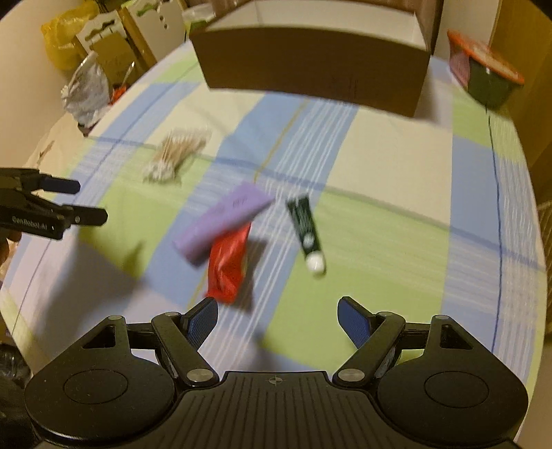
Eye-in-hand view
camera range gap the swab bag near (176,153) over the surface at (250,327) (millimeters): 94
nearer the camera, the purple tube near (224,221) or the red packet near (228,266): red packet
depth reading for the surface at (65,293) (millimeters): 249
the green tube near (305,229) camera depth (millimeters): 235
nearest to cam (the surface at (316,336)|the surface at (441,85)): surface at (316,336)
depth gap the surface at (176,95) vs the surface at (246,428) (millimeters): 353
